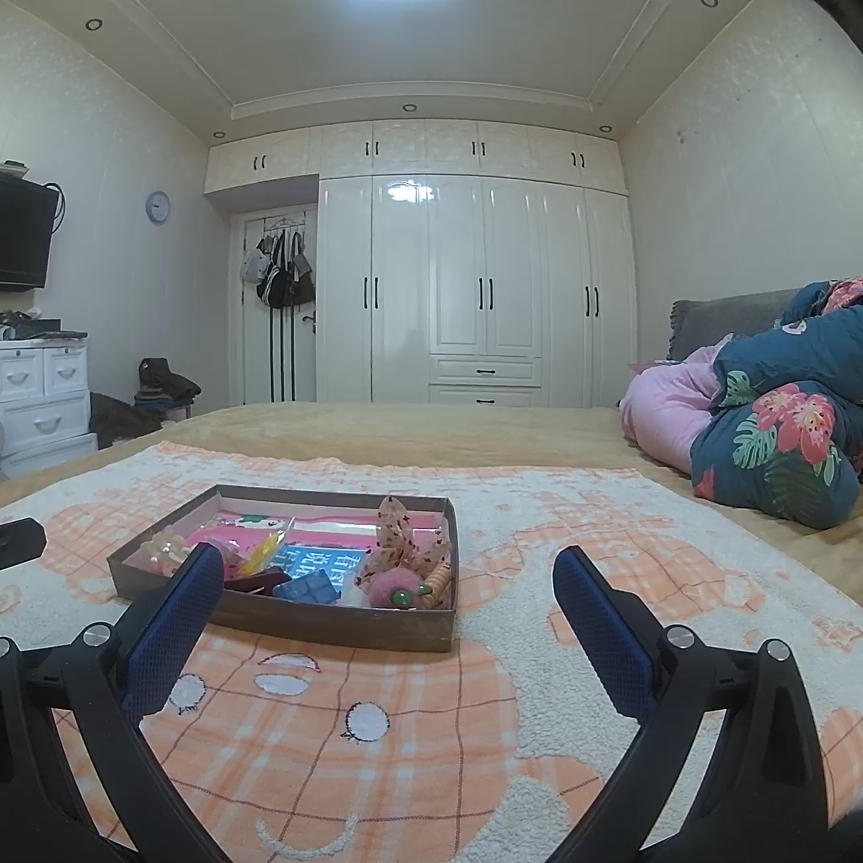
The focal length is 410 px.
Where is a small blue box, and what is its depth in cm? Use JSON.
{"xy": [313, 588], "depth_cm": 29.9}
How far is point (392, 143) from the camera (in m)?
2.474
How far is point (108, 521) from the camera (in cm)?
43.5
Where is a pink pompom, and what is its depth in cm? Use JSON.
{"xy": [386, 582], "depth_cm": 27.5}
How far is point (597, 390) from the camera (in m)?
2.666
